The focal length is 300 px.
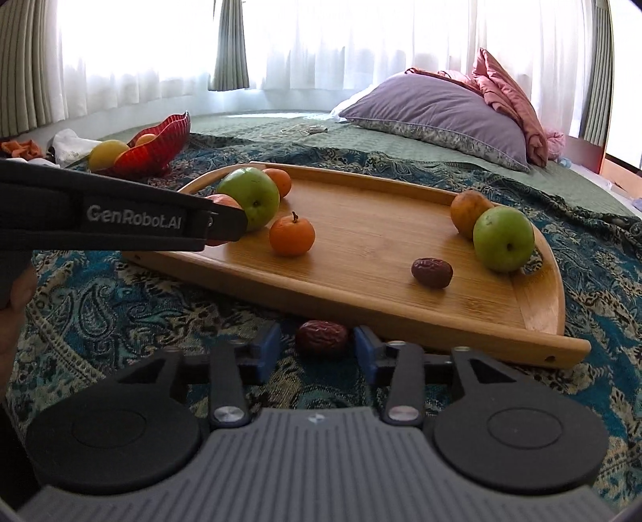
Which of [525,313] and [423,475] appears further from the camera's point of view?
[525,313]

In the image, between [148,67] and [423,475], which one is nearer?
[423,475]

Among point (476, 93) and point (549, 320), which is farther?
point (476, 93)

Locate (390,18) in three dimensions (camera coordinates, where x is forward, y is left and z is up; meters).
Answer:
(1.183, -0.393, 1.255)

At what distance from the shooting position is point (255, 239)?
0.846 ft

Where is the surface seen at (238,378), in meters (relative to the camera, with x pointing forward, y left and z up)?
(0.071, 0.020, -0.032)

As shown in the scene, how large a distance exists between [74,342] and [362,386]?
185 mm

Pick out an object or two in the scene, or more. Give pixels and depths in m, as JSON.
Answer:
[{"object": "tray", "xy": [361, 257], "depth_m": 0.239}]

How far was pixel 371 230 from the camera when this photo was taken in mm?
279

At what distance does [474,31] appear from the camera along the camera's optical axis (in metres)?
1.061

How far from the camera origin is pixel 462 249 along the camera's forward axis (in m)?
0.255

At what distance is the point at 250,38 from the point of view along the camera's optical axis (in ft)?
4.640

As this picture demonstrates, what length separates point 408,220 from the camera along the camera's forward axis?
0.301m

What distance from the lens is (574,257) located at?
0.829ft

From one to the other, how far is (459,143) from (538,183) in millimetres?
279

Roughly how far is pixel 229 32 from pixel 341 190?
5.257ft

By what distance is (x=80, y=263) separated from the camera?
0.211 m

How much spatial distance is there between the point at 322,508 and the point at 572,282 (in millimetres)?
319
